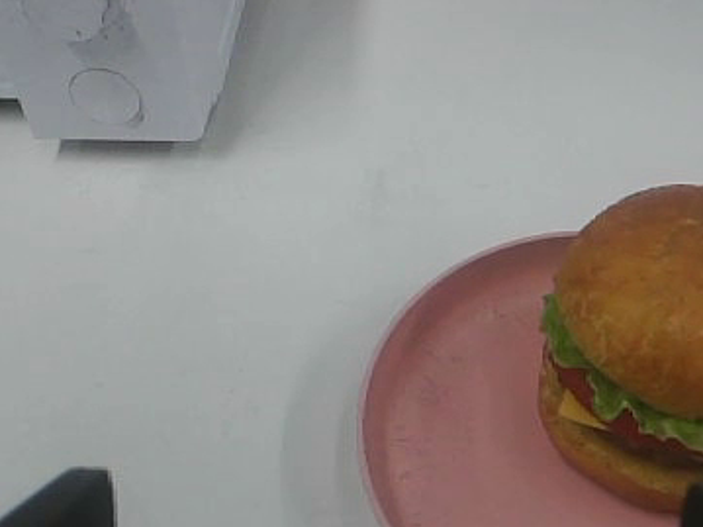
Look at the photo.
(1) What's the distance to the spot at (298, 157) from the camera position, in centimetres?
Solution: 53.7 centimetres
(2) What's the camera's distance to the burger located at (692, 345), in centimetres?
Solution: 32.1 centimetres
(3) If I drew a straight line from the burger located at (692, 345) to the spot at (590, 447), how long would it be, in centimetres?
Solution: 6.3 centimetres
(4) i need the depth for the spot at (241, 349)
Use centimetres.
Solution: 44.7 centimetres
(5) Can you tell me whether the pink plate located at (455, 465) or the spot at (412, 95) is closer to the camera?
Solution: the pink plate located at (455, 465)
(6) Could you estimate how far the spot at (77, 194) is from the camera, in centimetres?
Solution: 52.9 centimetres
